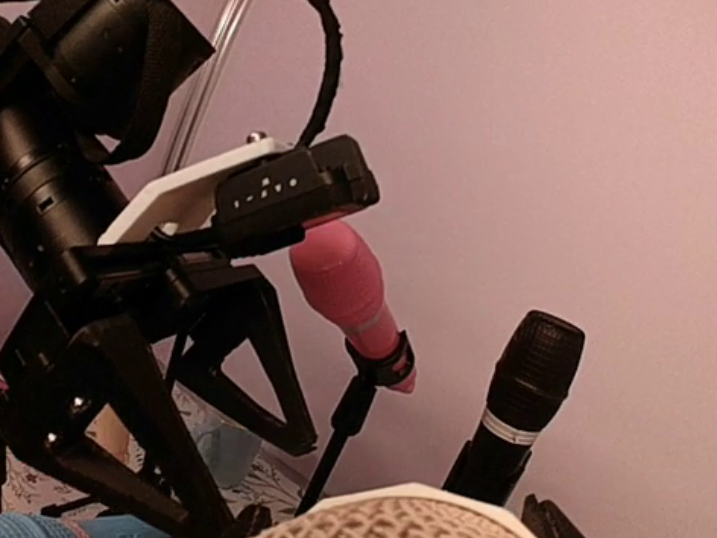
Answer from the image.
[request] Give the depth of the spot at pixel (231,271) relative to the camera. Use cm. Leave out the unit.
[reply] 21.9
[request] How far is the spot at pixel (231,101) from me, looking through this camera (cm)? Leave out the unit.
[reply] 84.1
[request] Could you tell me how far apart the spot at pixel (608,464) and the spot at pixel (231,271) really are (cm)? Leave out the unit.
[reply] 52.7
[request] Say the depth of the spot at pixel (571,38). Use cm. Leave out the unit.
[reply] 56.3
[request] From where the camera stands, is the spot at pixel (397,484) or the spot at pixel (301,177) closer?
[reply] spot at pixel (301,177)
[request] What distance separates the spot at pixel (608,464) from the camera (cm)? Leave out the unit.
[reply] 53.7
